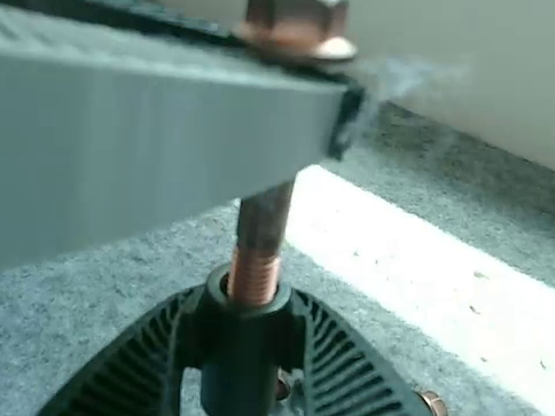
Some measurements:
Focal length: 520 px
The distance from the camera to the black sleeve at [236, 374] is 11.5 centimetres.
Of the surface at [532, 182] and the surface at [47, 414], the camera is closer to the surface at [47, 414].
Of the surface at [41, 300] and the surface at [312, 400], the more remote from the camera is the surface at [41, 300].
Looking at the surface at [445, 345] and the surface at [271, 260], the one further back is the surface at [445, 345].
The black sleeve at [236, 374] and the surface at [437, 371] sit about 16.9 centimetres from each other.
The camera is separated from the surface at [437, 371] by 25.4 centimetres.
